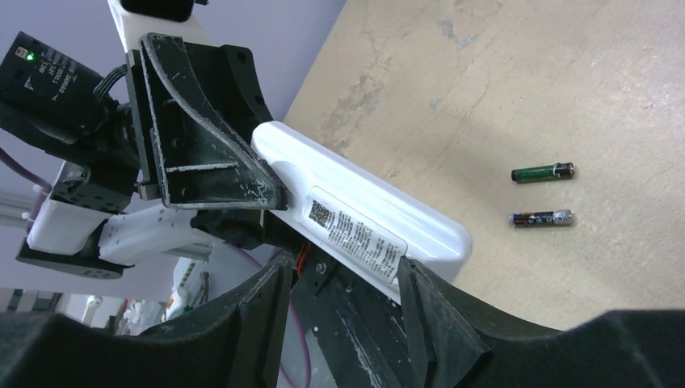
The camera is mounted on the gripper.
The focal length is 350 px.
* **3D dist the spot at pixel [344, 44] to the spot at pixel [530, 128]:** 38 centimeters.
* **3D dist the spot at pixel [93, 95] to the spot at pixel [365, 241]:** 23 centimeters.
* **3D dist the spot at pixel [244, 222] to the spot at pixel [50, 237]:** 24 centimeters.
